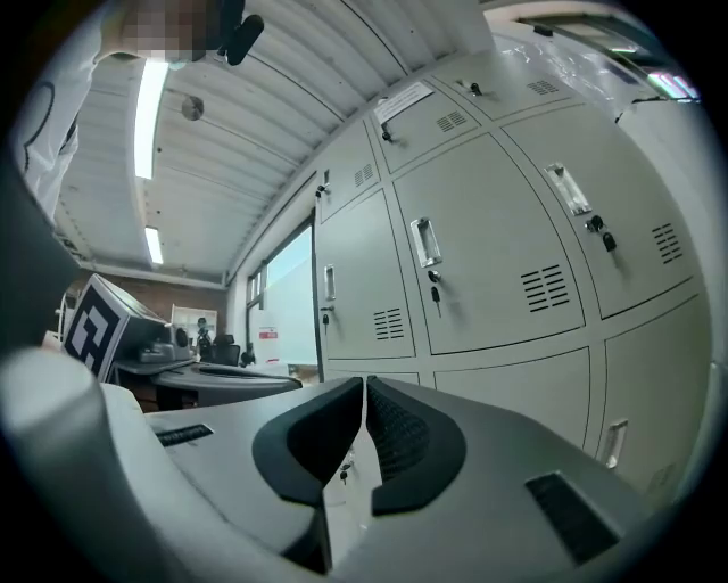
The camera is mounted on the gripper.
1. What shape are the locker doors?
The locker doors are rectangular.
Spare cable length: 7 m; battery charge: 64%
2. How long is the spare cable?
The spare cable is 7 m long.
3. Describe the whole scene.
A gripper with dark, curved fingertips points toward a bank of pale grey metal lockers, some with keys hanging from their locks. To the left are a box with a black and white pattern, a desk area and a large window. Long lights hang from a ridged white ceiling.
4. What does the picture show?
It shows a fisheye view of a gripper in front of grey metal lockers in a room with a ridged ceiling.
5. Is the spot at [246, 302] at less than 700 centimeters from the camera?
Yes
